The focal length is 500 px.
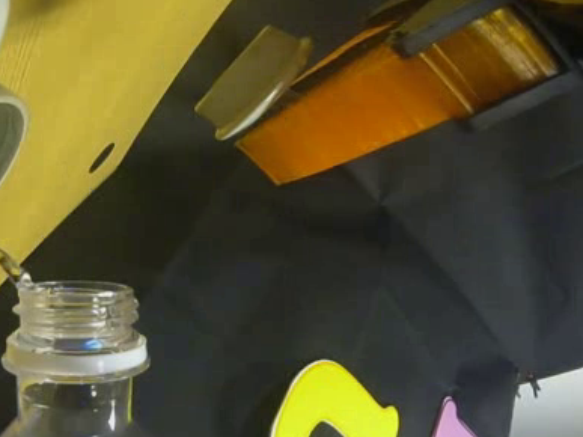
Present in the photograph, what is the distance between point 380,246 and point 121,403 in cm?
94.4

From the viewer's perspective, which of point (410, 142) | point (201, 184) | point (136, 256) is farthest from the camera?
point (410, 142)

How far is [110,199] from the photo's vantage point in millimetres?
683

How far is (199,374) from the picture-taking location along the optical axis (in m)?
0.622

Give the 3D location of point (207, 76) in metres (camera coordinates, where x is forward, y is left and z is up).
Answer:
(0.767, 0.111, 0.265)

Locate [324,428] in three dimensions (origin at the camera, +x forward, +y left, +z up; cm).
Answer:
(73.2, -7.4, -37.0)

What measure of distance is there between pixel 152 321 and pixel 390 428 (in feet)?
1.733

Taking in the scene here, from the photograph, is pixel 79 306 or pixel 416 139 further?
pixel 416 139

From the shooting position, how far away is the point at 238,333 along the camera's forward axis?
2.319 ft

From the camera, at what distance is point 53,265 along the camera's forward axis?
0.585 meters

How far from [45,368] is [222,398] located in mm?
593

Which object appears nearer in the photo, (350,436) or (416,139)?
(350,436)

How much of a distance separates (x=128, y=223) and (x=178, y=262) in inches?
3.84

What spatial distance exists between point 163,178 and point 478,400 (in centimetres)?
93.3

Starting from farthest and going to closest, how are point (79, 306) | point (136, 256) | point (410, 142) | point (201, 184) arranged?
point (410, 142) > point (201, 184) > point (136, 256) > point (79, 306)

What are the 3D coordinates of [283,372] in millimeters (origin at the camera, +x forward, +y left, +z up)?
(720, 5, -263)

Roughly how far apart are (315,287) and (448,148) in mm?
423

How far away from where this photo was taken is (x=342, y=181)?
40.13 inches

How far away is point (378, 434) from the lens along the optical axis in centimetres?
81.2

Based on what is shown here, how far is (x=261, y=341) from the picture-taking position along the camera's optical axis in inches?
28.53

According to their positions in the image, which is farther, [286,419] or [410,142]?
[410,142]

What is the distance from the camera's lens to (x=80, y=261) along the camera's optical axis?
614 millimetres

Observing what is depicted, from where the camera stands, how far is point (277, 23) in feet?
2.722
